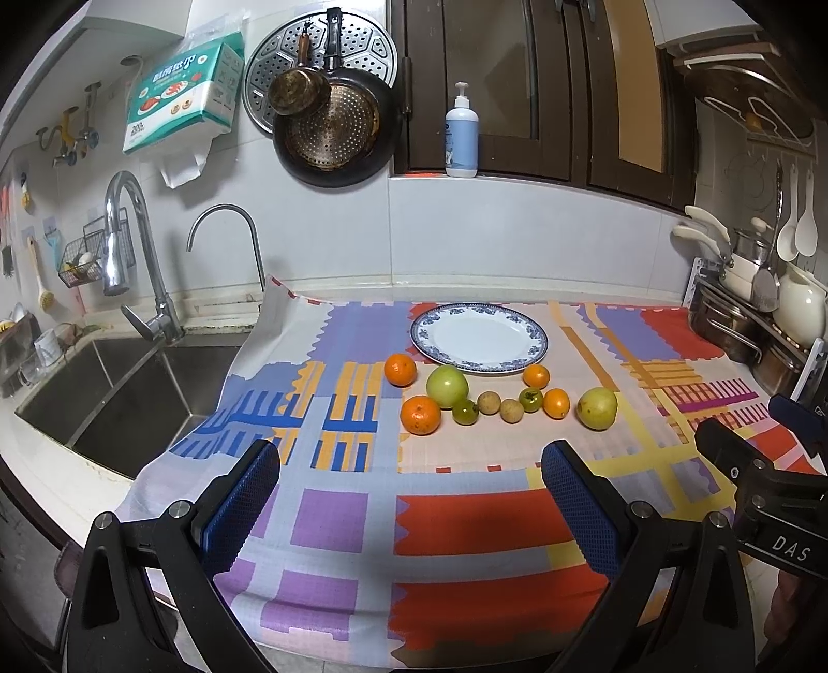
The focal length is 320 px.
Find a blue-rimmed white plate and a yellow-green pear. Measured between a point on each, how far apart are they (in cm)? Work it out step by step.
Blue-rimmed white plate: pixel (538, 346), depth: about 45.1 cm
Yellow-green pear: pixel (596, 408), depth: about 29.7 cm
Difference in the image plane: about 7.0 cm
Depth difference = 45.1 - 29.7 = 15.4 cm
Straight-line distance = sqrt(difference in the image plane^2 + depth difference^2) = sqrt(7.0^2 + 15.4^2) = 16.9 cm
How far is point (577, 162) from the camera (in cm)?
49.9
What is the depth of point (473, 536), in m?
0.222
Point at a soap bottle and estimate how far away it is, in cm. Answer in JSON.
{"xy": [462, 140], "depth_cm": 45.0}
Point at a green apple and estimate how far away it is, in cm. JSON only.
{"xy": [446, 386], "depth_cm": 33.6}
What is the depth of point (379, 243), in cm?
55.1
